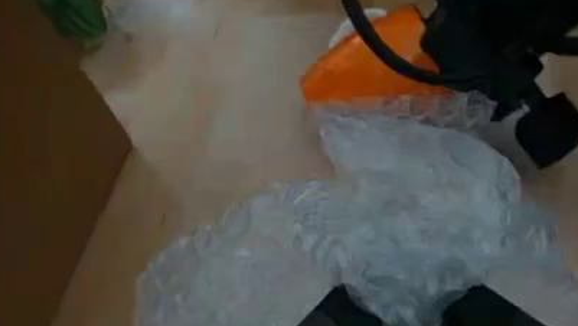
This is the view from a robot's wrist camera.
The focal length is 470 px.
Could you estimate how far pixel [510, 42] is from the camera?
The depth is 28.2 centimetres.
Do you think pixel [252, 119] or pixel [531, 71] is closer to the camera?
Pixel [531, 71] is closer to the camera.
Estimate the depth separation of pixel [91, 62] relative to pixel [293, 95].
About 8.8 centimetres further away.
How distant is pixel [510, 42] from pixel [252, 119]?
Roughly 24.0 centimetres.
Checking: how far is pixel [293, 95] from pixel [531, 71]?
Roughly 22.4 centimetres.
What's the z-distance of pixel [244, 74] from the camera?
It's 49.2 centimetres away.
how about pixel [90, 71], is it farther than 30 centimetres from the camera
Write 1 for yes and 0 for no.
1
